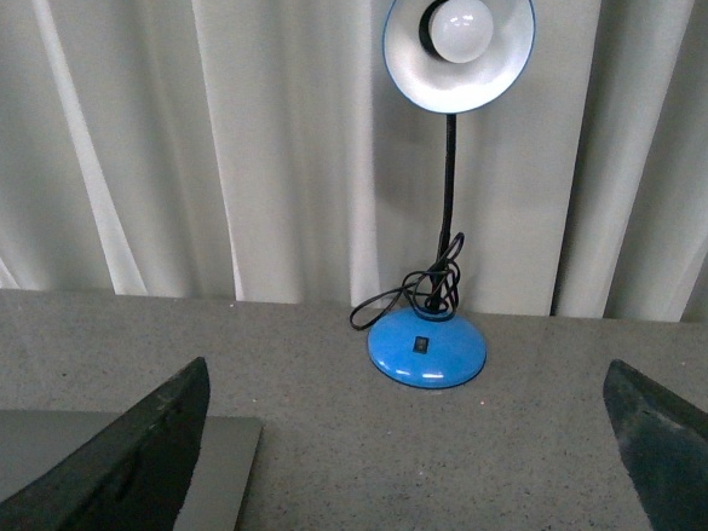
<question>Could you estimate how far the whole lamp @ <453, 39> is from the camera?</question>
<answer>The whole lamp @ <453, 39> sits about 368 mm away.</answer>
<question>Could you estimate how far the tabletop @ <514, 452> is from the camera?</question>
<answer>The tabletop @ <514, 452> sits about 440 mm away.</answer>
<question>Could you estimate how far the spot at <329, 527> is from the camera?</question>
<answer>The spot at <329, 527> sits about 380 mm away.</answer>
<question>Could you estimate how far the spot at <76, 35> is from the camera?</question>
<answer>The spot at <76, 35> sits about 482 mm away.</answer>
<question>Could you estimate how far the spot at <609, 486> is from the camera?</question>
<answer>The spot at <609, 486> sits about 410 mm away.</answer>
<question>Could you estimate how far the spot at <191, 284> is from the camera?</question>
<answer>The spot at <191, 284> sits about 674 mm away.</answer>
